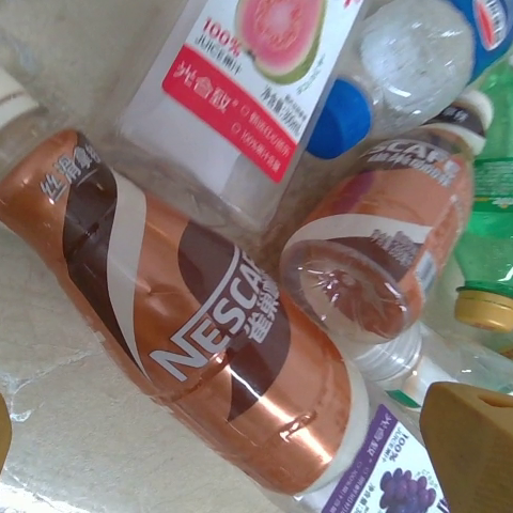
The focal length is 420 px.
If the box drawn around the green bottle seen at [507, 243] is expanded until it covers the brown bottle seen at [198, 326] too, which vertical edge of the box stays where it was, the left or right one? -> right
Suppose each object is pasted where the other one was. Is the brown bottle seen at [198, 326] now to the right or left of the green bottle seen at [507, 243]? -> right
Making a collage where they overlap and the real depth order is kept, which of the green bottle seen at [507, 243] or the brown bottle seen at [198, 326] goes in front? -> the brown bottle
